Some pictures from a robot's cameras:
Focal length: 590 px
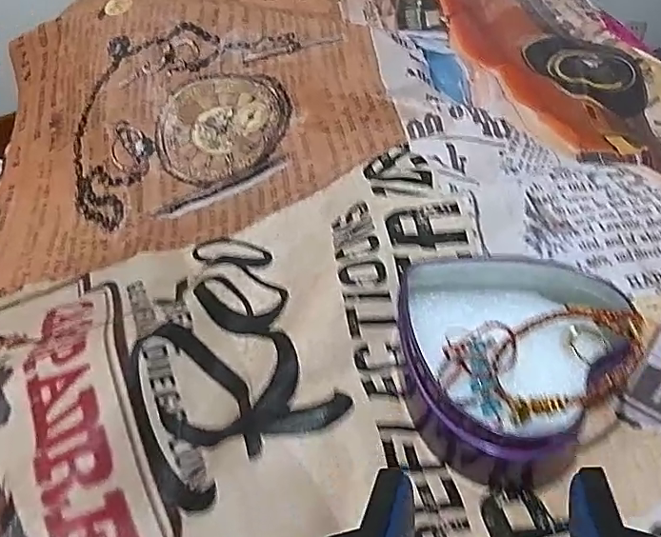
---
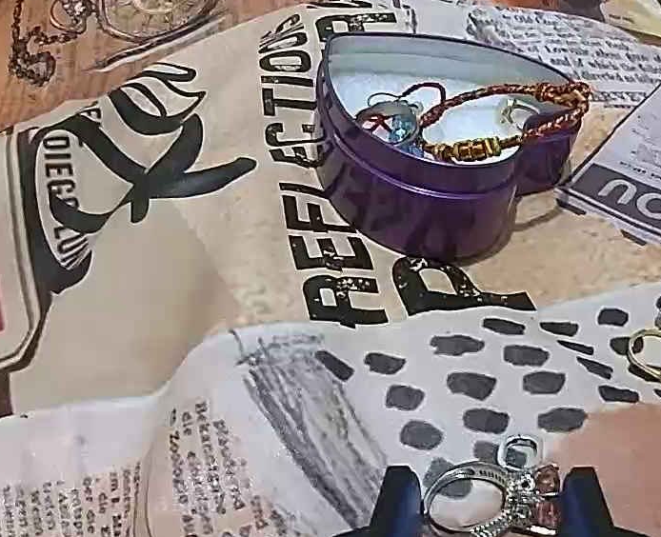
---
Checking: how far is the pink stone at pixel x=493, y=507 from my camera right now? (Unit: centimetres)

roughly 11.1 cm

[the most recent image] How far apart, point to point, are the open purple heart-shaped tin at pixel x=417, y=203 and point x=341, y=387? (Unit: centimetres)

roughly 6.0 cm

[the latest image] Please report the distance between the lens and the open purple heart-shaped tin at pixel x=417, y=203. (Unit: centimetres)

roughly 16.6 cm

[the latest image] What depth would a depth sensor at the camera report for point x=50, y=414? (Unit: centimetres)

roughly 14.6 cm

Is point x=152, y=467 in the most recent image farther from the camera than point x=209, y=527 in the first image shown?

no

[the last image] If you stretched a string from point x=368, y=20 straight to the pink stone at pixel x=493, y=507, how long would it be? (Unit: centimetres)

roughly 23.9 cm

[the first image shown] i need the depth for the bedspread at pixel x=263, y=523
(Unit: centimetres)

roughly 19.6 cm

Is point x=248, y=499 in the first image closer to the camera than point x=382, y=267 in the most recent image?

no

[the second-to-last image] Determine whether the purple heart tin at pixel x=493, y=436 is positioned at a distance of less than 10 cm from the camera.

no

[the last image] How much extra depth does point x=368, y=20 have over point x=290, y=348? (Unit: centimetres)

roughly 13.2 cm

